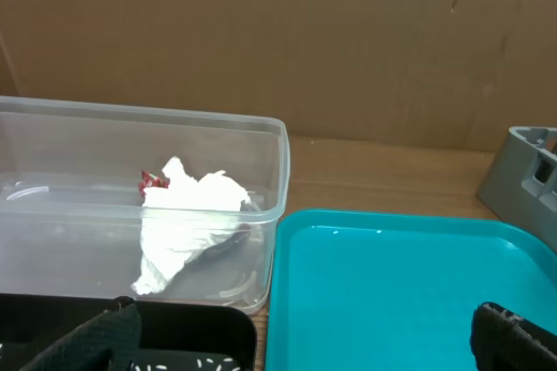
> Compute the distance from the fingertips to the white napkin located at column 176, row 240. A rough figure will do. Write numbers in words.
Two hundred twenty-five millimetres
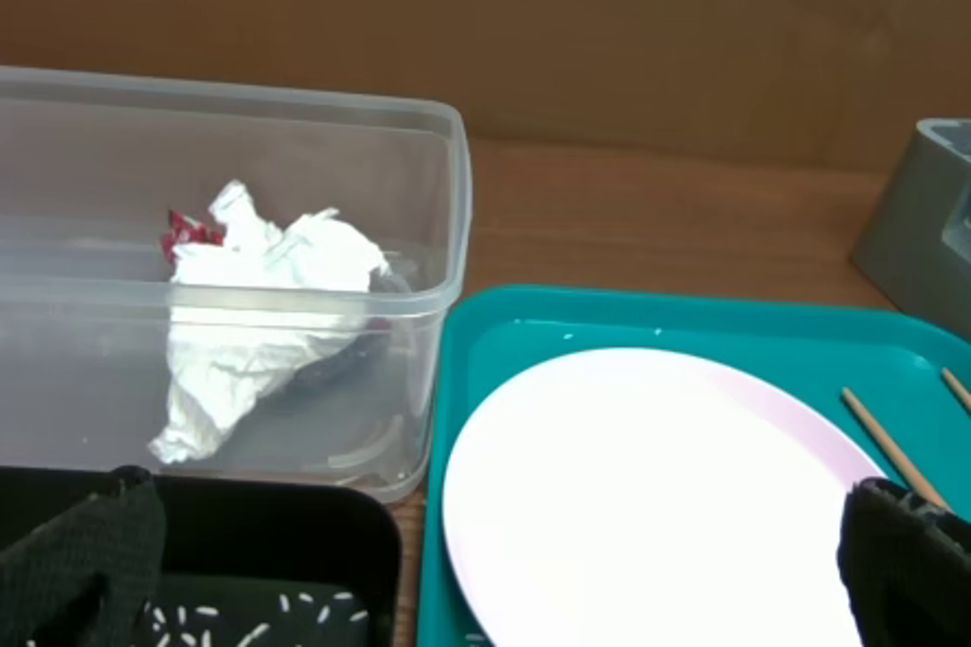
> Compute the distance from the fingertips to the plate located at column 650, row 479. A rough figure will do. Write numbers in words.
Two hundred twenty-six millimetres
